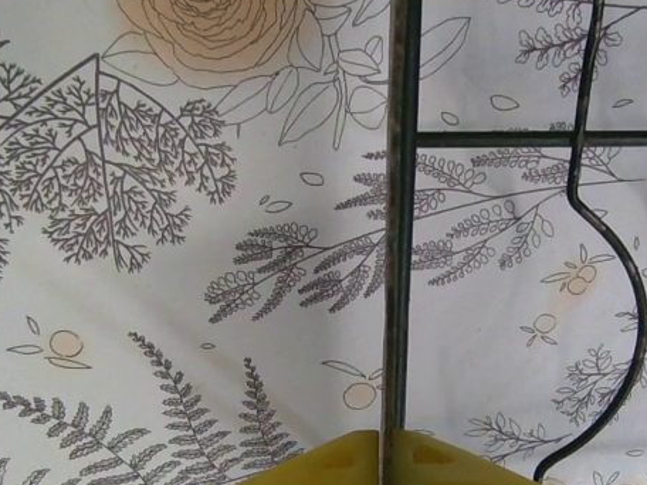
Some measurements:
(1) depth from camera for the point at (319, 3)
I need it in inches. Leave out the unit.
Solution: 4.7
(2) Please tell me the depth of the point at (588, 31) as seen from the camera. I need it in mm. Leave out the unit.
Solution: 122
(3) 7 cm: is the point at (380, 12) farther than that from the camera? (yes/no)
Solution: yes
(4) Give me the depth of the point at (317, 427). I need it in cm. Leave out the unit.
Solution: 14.6
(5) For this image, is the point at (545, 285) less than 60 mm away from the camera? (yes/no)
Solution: no
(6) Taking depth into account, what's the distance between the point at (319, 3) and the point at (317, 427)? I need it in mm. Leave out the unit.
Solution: 104
